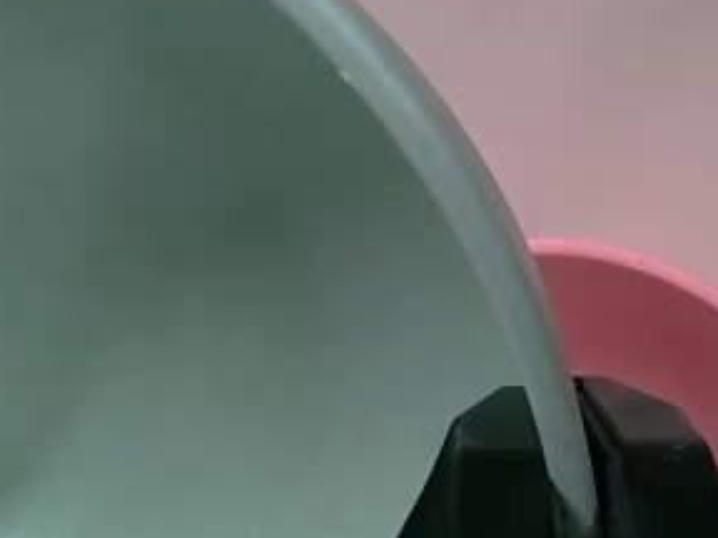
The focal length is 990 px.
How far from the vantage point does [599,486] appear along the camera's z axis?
0.239 ft

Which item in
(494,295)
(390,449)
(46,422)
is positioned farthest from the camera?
(46,422)

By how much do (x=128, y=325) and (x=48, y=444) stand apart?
2.6 cm

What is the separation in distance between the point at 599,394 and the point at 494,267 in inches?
0.68

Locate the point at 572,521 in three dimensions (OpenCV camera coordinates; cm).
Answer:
(1.6, 1.9, 7.0)

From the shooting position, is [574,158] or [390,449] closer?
[390,449]

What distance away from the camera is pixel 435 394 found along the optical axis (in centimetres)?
10.1

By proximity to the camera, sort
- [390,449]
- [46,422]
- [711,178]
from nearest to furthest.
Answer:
[390,449] < [46,422] < [711,178]

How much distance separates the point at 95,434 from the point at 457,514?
80mm

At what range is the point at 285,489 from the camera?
0.120 meters

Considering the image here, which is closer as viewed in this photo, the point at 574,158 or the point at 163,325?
the point at 163,325

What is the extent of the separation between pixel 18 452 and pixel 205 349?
0.127 ft

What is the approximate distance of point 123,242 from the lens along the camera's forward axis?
12.1cm

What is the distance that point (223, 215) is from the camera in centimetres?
11.1

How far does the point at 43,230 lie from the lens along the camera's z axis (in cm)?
12.6

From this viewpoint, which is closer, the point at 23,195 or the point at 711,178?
the point at 23,195

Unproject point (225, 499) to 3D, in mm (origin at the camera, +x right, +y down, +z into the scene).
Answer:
(-17, 29, 126)

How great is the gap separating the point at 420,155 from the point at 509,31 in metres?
0.195

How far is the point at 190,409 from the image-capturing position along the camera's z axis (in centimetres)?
12.6

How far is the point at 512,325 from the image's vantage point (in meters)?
0.072

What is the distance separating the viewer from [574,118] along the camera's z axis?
0.241 meters

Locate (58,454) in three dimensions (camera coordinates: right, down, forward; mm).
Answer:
(-41, 26, 138)
